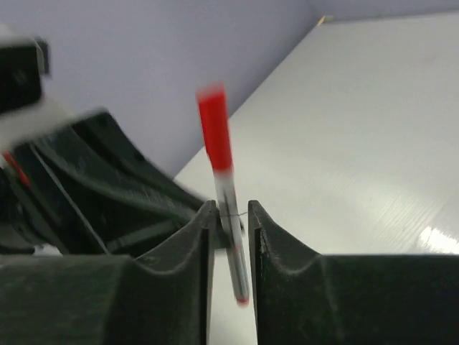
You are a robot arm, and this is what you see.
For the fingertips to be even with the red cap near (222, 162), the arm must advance 1.0 centimetres.
